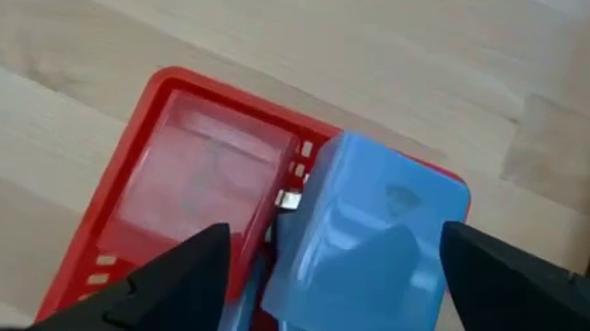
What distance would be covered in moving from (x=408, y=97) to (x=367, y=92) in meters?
0.020

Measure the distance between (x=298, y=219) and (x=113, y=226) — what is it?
56 millimetres

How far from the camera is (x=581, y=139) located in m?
0.197

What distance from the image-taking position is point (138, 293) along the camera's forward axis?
0.221ft

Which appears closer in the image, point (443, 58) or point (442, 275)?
point (442, 275)

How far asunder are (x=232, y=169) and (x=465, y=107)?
0.126 metres

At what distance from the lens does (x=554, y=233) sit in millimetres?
189

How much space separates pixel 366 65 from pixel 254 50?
5.5 cm

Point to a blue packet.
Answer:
(367, 249)

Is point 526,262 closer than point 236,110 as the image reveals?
Yes

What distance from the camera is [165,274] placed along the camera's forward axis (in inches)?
2.96

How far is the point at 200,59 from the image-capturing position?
0.199 m

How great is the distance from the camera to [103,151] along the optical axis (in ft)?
0.626

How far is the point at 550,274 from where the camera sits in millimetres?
73

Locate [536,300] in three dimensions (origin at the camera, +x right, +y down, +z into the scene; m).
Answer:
(0.041, 0.023, 0.069)

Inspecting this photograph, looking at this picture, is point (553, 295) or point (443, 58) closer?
point (553, 295)

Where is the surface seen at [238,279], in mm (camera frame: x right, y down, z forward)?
(-17, 34, 123)

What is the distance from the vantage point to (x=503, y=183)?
192mm
